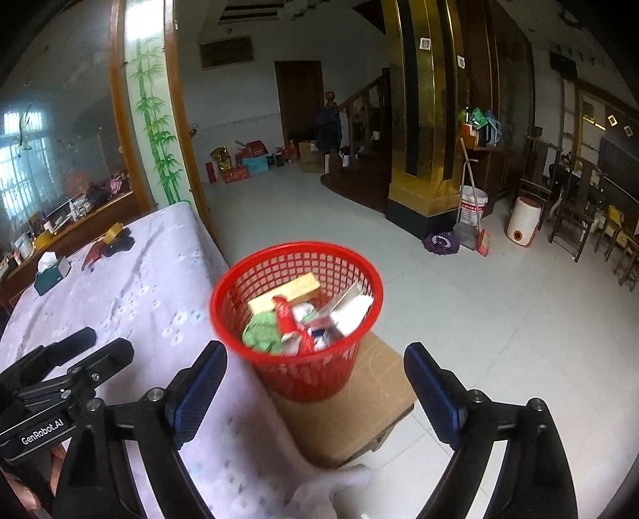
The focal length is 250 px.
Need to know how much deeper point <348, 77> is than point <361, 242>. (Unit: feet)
6.4 feet
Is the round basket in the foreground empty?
No, it holds several items.
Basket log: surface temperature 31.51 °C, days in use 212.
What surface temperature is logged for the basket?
The basket's logged surface temperature is 31.51 °C.
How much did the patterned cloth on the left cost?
The photo can't tell us its price.
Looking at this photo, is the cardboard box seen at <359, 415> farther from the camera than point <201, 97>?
no
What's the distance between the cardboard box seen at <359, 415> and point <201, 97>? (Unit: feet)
15.4 feet
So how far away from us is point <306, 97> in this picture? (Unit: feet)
12.6 feet
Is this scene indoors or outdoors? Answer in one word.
Indoors
